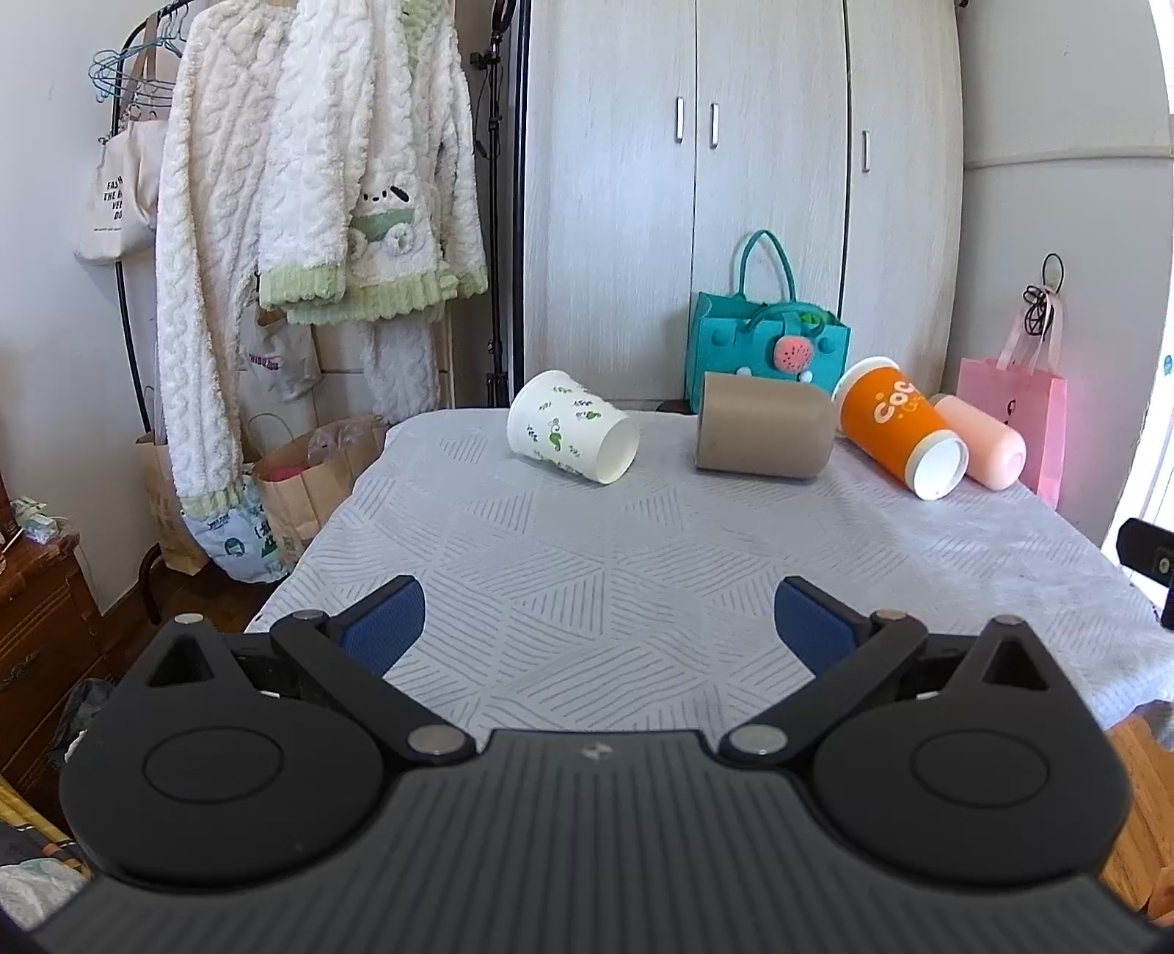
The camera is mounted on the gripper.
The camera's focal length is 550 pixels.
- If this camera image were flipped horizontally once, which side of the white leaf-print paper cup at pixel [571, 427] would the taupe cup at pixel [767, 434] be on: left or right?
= left
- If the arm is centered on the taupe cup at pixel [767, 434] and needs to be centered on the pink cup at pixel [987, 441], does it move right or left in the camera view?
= right
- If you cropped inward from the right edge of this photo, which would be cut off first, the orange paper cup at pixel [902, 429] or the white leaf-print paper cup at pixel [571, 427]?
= the orange paper cup
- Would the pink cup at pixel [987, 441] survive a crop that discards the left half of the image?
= yes
